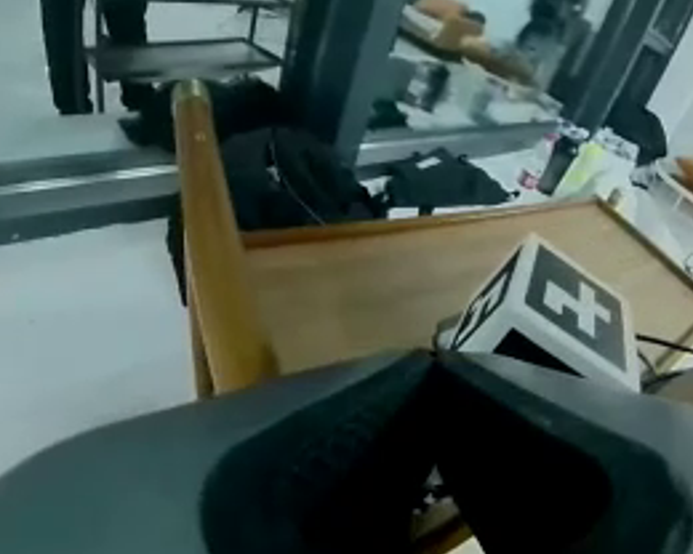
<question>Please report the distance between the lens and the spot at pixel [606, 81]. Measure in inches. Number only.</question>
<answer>63.3</answer>
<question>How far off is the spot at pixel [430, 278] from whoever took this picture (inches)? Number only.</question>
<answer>16.5</answer>
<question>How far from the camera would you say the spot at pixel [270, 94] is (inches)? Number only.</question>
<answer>35.2</answer>
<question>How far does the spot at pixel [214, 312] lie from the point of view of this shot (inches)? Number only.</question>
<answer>7.1</answer>
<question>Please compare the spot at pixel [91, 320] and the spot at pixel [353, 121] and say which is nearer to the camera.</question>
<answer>spot at pixel [91, 320]</answer>
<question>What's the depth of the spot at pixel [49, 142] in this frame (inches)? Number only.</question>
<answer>30.5</answer>
